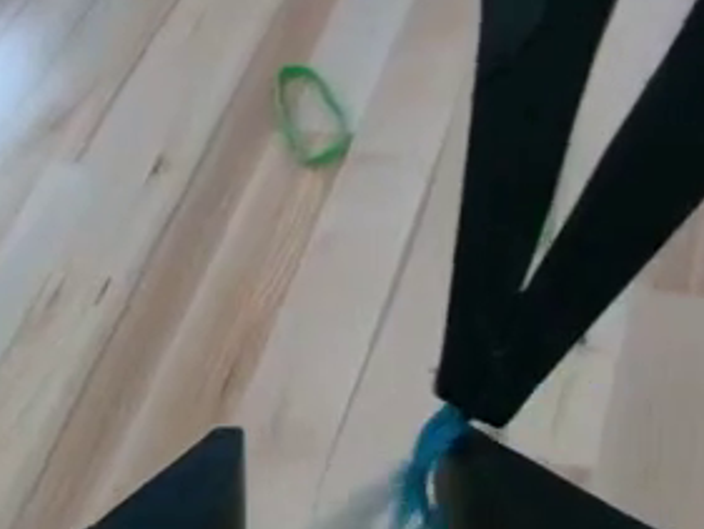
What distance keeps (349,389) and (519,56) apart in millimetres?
234

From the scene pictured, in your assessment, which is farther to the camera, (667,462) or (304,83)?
(304,83)

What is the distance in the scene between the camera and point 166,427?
0.32 m

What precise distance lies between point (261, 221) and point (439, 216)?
0.273 feet

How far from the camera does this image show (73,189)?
431 mm

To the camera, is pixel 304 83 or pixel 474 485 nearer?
pixel 474 485

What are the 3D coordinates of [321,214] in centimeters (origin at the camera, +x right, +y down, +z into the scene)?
(-1.5, -2.2, 37.2)

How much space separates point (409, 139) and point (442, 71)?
46 mm

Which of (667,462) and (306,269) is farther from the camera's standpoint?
(306,269)

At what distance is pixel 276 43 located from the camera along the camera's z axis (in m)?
0.46

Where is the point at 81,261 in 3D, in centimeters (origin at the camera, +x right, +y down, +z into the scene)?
(-13.5, -0.1, 39.5)

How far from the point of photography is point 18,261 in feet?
1.34

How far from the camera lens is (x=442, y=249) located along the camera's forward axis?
343mm

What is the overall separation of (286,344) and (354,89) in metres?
0.15

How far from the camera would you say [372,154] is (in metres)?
0.39

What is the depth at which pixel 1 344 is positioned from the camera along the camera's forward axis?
0.38 metres

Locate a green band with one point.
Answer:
(316, 114)

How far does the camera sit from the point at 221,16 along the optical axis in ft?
1.61
